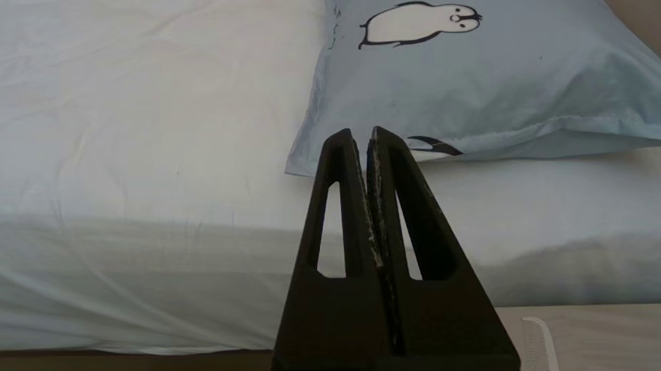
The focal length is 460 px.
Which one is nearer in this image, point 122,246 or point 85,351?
point 122,246

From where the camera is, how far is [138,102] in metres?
0.557

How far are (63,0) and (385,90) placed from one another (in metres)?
0.650

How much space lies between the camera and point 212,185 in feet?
1.568

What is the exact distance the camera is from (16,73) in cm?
59.2

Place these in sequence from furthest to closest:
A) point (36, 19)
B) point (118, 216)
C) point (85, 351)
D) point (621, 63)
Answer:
point (36, 19), point (85, 351), point (118, 216), point (621, 63)

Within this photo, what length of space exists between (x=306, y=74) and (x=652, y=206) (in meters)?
0.435

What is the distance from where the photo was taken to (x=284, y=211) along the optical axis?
463 mm

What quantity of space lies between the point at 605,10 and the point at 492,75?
16.7 cm

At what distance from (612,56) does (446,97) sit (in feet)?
0.488

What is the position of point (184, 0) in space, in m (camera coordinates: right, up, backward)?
(-0.249, 0.316, -0.758)

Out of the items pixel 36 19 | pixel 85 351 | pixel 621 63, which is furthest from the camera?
pixel 36 19

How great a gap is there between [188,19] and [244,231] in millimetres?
424

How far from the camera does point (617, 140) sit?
1.443ft

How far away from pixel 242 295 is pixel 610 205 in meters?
0.412

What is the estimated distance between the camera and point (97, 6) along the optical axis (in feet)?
2.421

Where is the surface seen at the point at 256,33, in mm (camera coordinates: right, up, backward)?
(-113, 232, -682)

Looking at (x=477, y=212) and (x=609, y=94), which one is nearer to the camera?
(x=609, y=94)

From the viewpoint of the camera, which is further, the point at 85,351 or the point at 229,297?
the point at 85,351

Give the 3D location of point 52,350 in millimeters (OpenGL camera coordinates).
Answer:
(-351, -207, -582)

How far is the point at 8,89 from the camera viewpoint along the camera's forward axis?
567 millimetres

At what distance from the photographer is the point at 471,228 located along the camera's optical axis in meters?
0.470

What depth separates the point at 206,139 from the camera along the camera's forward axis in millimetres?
515
